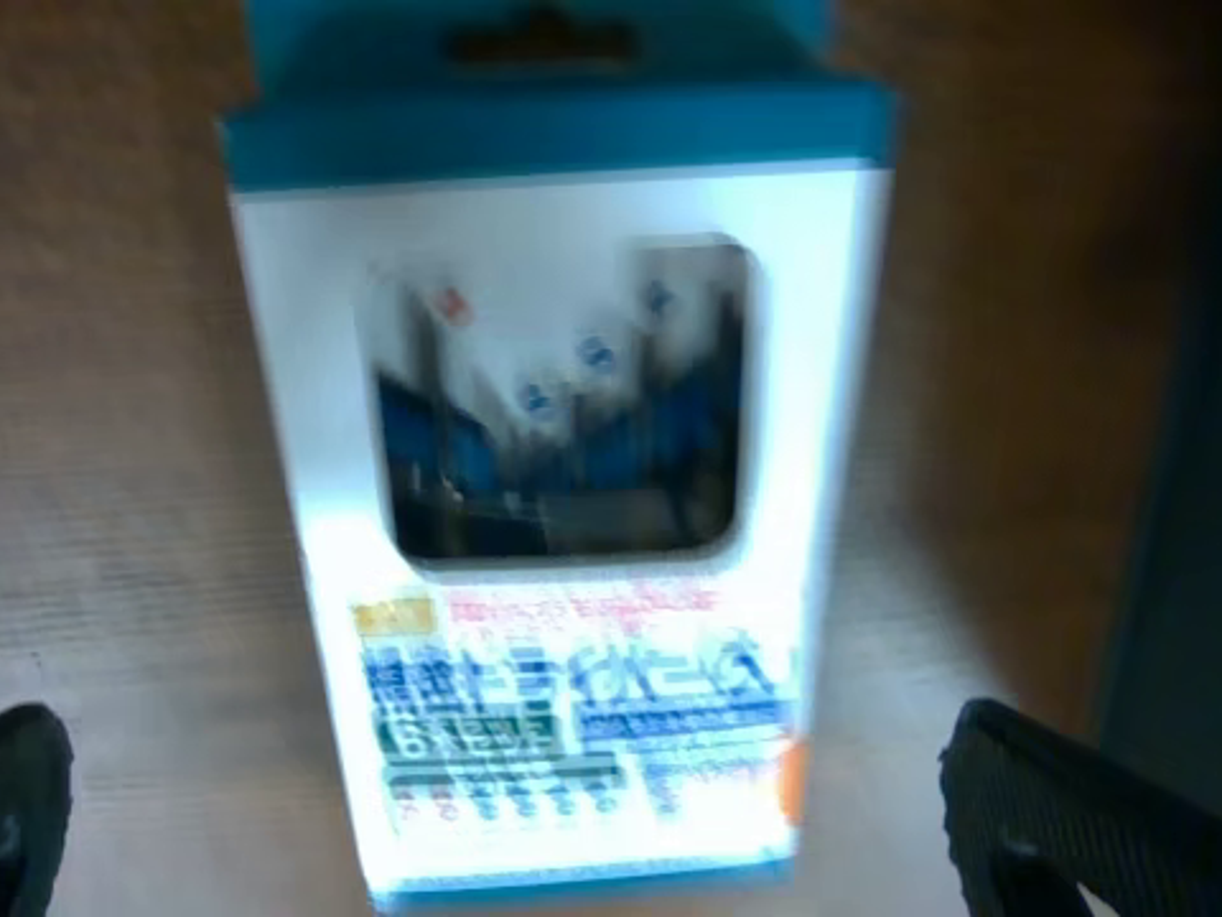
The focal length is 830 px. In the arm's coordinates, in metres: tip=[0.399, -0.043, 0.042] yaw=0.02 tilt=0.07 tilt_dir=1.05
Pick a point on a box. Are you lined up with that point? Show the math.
Box: pixel (561, 192)
Spot straight below the gripper: (519, 613)
Error right in the image ≈ 0.004 m
Error up in the image ≈ 0.060 m
Image right, in the arm's axes = (cos(yaw), sin(yaw)) = (cos(0.02), sin(0.02)) = (1.000, 0.020)
Image up, in the arm's axes = (-sin(yaw), cos(yaw)) = (-0.020, 1.000)
Move = error right × image right + error up × image up = 0.004 × (1.000, 0.020) + 0.060 × (-0.020, 1.000) = (0.003, 0.060) m
Target = tip + move = (0.399, -0.043) + (0.003, 0.060) = (0.402, 0.017) m
Distance to move = √(0.003² + 0.060²) = 0.060 m
Lined up (within 0.02 m)? 0.060 ≥ 0.02, so no
